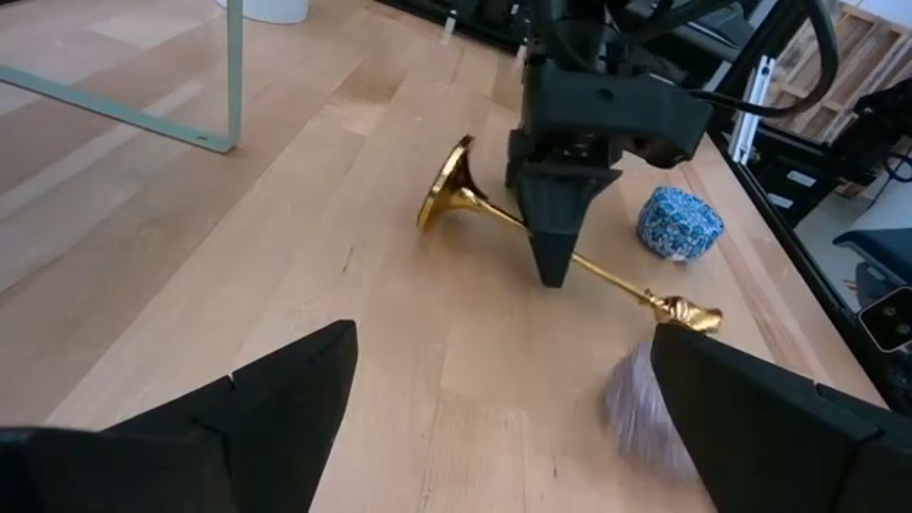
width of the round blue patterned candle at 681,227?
59 mm
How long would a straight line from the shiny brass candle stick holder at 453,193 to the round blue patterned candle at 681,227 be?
191 mm
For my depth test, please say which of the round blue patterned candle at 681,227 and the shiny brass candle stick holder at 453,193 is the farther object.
The round blue patterned candle
